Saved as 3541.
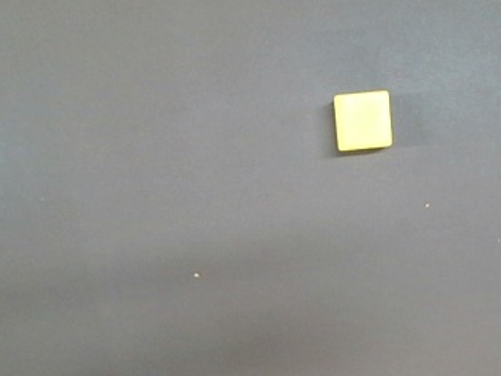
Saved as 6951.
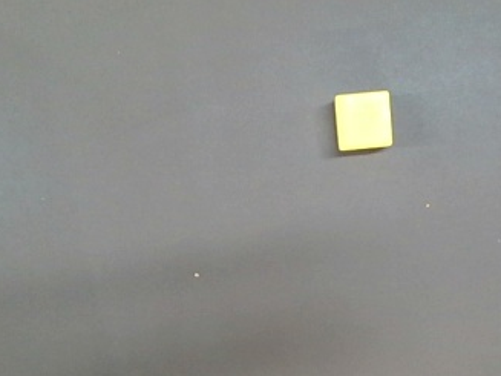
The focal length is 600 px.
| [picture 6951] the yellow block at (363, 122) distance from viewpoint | 0.531 metres |
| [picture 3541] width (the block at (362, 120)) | 0.051 metres |
